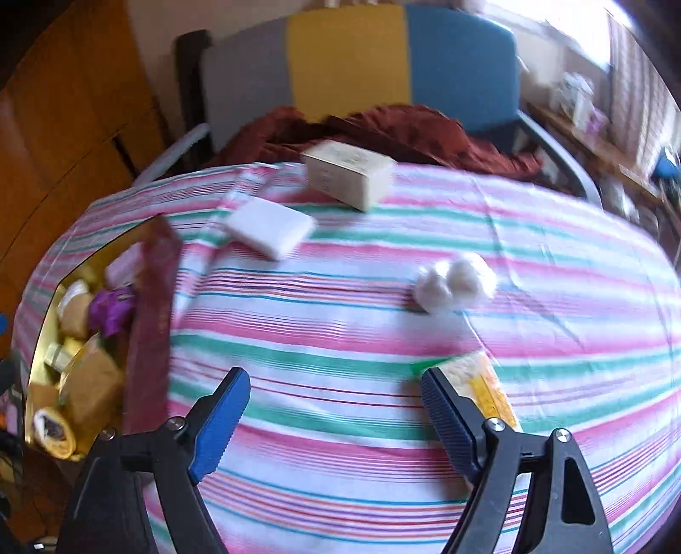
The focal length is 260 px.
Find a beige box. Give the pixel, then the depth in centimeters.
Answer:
(349, 175), 25.9 centimeters

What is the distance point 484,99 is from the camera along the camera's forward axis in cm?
54.7

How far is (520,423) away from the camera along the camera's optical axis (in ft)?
0.475

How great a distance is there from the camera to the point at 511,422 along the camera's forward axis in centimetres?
13.0

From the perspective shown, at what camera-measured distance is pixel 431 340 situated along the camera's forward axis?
19.6 cm

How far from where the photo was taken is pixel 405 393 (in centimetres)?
17.4

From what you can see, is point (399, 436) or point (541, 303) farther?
point (541, 303)

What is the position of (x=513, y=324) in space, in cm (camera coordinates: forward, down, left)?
(19.3, 2.4, -15.9)

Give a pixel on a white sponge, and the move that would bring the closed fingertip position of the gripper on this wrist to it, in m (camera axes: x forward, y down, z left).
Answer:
(270, 228), offset (0.127, -0.107, 0.067)

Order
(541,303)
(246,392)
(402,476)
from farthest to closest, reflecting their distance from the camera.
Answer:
(541,303), (402,476), (246,392)

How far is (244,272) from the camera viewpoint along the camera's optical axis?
25.2 centimetres

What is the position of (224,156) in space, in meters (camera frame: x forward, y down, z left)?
(0.487, -0.316, 0.246)

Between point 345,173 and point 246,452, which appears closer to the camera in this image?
point 246,452

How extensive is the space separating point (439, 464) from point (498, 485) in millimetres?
117

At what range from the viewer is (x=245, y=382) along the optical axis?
118mm

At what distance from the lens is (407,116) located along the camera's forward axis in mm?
396

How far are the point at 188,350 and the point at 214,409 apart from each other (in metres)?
0.149

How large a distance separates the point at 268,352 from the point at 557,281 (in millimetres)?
302

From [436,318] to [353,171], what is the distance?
0.553 feet
